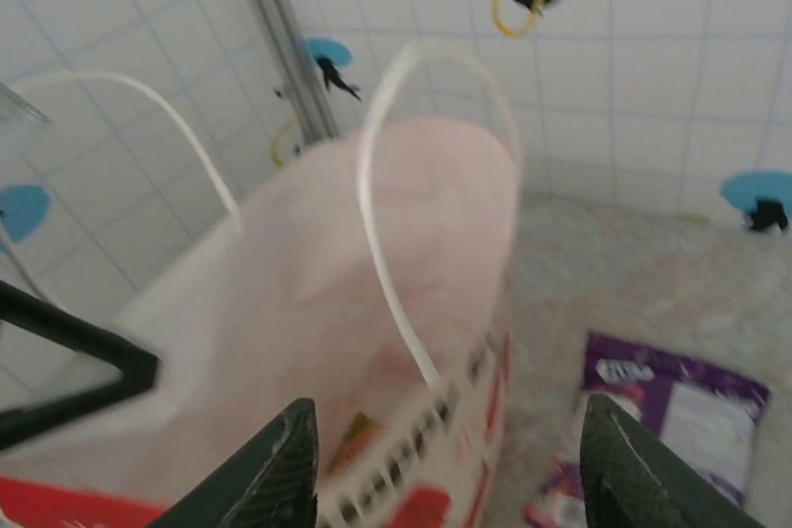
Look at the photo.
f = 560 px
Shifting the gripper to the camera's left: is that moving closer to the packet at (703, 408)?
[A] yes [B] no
[B] no

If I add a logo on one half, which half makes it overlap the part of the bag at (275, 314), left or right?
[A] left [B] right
[A] left

